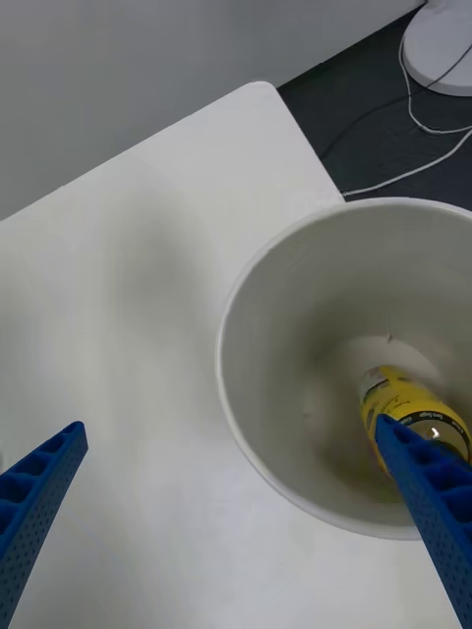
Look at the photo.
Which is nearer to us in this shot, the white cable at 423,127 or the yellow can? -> The yellow can
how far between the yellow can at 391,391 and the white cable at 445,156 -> 53.6 in
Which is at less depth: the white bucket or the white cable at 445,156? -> The white bucket
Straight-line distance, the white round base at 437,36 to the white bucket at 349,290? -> 67.0 in
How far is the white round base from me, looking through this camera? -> 58.9 in
